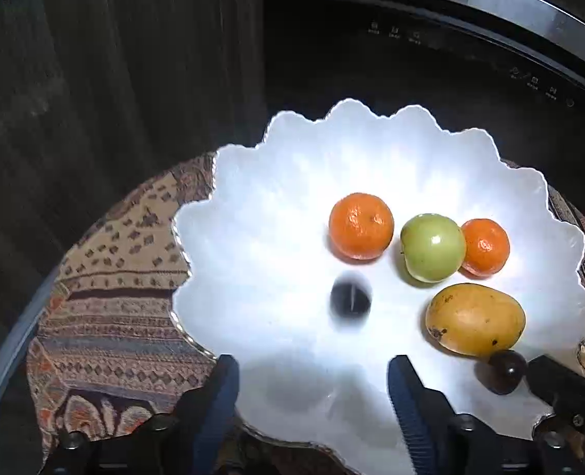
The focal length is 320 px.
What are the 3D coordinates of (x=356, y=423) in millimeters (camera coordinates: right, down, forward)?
(33, 97, 143)

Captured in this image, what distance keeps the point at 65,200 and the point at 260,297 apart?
272 mm

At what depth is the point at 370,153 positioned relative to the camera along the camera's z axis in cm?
26.8

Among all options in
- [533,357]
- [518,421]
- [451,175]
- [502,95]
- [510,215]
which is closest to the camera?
[518,421]

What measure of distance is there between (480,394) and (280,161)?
0.220 metres

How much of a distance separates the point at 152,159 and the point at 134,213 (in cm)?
15.5

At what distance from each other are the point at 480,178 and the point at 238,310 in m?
0.227

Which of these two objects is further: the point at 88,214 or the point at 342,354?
the point at 88,214

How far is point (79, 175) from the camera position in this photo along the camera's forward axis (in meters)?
0.302

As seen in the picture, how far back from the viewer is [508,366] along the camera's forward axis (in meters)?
0.144

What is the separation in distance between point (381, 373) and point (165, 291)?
16.6 centimetres

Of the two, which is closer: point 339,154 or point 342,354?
point 342,354

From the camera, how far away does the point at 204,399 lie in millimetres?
79

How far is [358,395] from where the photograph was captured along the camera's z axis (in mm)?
168

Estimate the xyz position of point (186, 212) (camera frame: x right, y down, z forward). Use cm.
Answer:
(-6.4, -1.6, 18.6)

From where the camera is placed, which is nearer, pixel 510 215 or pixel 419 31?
pixel 510 215

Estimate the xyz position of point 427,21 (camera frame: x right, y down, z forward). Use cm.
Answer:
(16.0, -28.0, 30.6)

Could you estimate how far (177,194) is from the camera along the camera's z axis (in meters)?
0.295

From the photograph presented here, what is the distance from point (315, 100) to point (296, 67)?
2.52 inches

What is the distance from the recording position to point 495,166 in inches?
9.11

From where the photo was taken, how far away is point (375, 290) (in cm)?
21.7

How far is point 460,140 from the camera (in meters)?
0.247

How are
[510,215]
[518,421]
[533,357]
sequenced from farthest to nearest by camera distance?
[510,215]
[533,357]
[518,421]
